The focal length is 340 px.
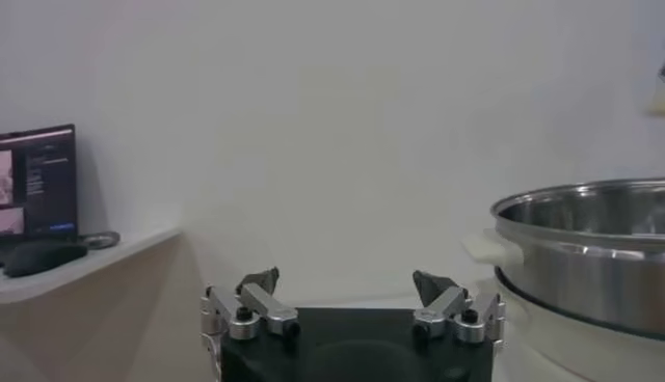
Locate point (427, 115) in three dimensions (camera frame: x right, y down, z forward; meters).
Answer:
(0.193, -0.164, 0.695)

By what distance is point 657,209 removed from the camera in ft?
1.431

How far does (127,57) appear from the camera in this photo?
0.748m

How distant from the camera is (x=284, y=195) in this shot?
74.6 cm

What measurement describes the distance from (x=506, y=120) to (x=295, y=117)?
1.402 feet

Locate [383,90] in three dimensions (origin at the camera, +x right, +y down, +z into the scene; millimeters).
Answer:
(105, -215, 698)

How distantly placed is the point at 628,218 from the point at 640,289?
26.8 centimetres

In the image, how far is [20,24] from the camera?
0.765 m

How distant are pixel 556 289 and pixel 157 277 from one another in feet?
2.624

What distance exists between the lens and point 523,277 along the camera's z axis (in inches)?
12.75

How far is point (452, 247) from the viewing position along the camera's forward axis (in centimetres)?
72.2

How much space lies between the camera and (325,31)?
2.285ft

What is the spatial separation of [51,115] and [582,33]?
1.140m

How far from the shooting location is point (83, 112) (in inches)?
30.50

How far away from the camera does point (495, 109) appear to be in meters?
0.680

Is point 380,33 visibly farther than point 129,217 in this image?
No

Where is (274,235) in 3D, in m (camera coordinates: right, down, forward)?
(-0.128, 0.085, 0.759)

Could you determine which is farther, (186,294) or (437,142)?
(186,294)

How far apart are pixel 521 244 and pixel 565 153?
1.549ft

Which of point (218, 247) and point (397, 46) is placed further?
point (218, 247)

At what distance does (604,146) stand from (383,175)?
42.9cm
